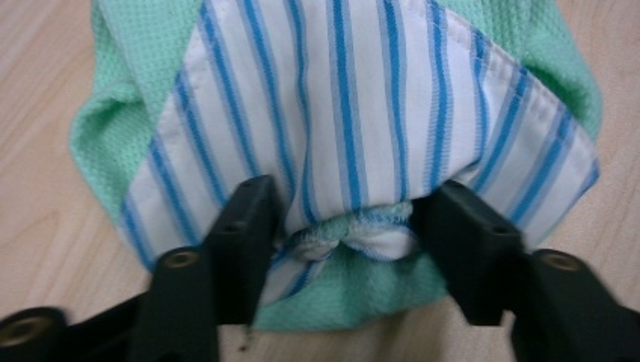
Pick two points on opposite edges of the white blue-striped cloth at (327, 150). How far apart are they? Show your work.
True span ≈ 12.5 cm
Opposite edges: (148, 150), (593, 150)
Span in the image = 593 − 148 = 445 px
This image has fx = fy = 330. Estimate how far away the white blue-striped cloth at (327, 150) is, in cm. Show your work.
Distance from the camera = focal length × true span ÷ span in the image = 330 × 12.5 ÷ 445 = 9.3 cm
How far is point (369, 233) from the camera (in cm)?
8.7
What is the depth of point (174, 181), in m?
0.098
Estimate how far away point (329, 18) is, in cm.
8.7
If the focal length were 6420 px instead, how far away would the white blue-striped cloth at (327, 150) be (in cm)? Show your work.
Distance from the camera = focal length × true span ÷ span in the image = 6420 × 12.5 ÷ 445 = 180.3 cm
